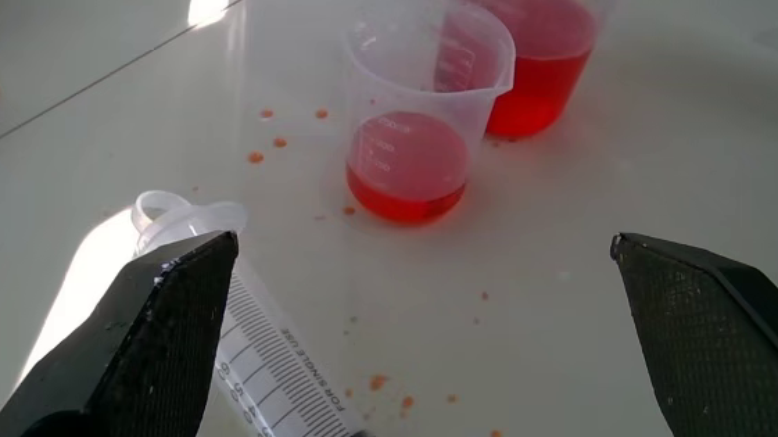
the little red liquid near x=408, y=157 span across	5.9 centimetres
